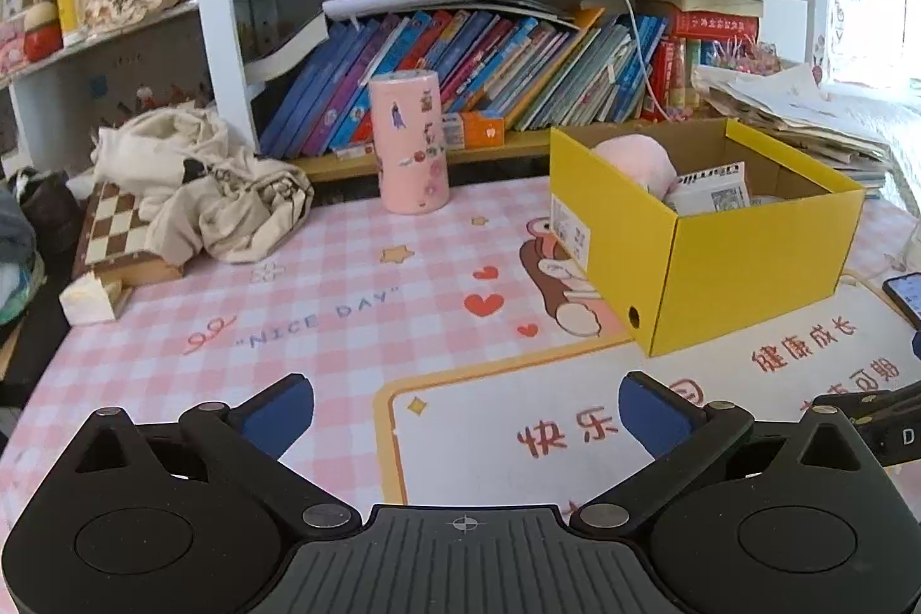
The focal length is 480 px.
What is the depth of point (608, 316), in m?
0.38
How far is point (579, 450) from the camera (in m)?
0.27
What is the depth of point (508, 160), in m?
0.74
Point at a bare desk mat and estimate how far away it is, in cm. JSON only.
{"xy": [352, 294], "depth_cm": 42.9}
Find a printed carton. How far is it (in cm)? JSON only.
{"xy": [714, 193], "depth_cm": 39.3}
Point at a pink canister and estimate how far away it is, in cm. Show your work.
Pixel: (410, 142)
Edges: (401, 72), (419, 214)
Apparent size = sqrt((419 - 401)^2 + (214 - 72)^2) = 143 px
Real size: about 16.7 cm
Distance = focal length * real size / apparent size = 480 * 16.7 / 143 = 56.1 cm
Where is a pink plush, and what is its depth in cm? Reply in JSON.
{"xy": [635, 161], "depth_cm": 37.8}
